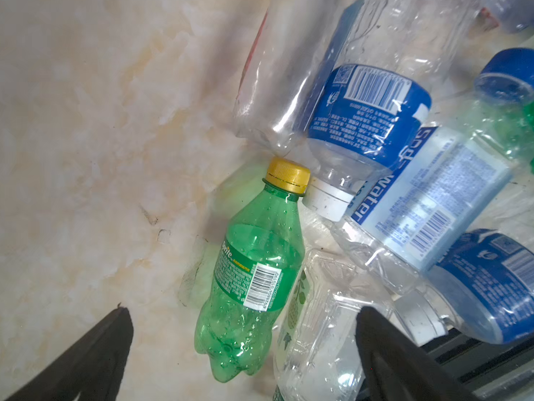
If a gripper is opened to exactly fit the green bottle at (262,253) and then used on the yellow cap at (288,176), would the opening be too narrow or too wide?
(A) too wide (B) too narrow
A
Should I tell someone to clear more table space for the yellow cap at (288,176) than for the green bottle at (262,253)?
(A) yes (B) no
B
